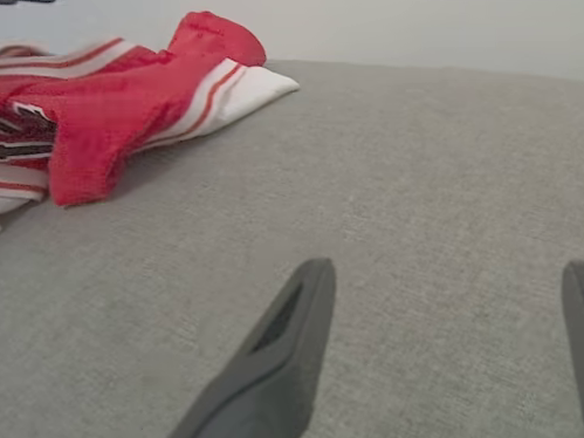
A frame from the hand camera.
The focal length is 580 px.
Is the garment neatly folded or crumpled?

crumpled

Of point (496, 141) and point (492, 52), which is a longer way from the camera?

Point (492, 52)

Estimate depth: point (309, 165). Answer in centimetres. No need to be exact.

About 31 cm

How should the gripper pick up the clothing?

pinch a raised fold and lift

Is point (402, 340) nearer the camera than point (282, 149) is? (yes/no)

Yes

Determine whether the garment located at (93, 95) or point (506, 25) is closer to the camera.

The garment located at (93, 95)

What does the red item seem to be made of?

soft fabric

